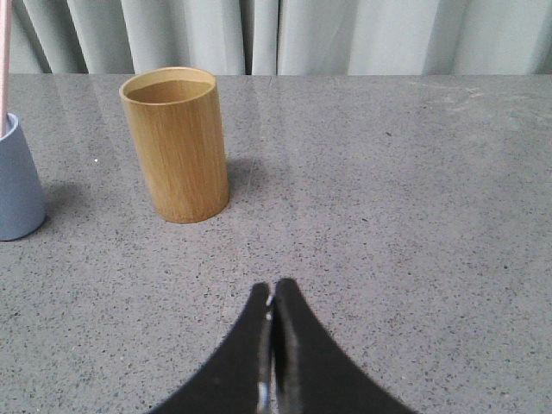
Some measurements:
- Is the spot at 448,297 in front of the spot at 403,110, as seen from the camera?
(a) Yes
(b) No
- (a) Yes
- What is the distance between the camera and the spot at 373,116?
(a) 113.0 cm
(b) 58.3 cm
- (b) 58.3 cm
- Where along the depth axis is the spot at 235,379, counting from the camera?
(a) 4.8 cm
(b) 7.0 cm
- (b) 7.0 cm
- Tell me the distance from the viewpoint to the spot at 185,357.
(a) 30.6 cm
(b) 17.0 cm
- (a) 30.6 cm
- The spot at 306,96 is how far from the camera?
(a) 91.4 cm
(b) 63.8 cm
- (b) 63.8 cm
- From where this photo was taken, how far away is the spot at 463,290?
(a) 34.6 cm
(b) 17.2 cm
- (a) 34.6 cm
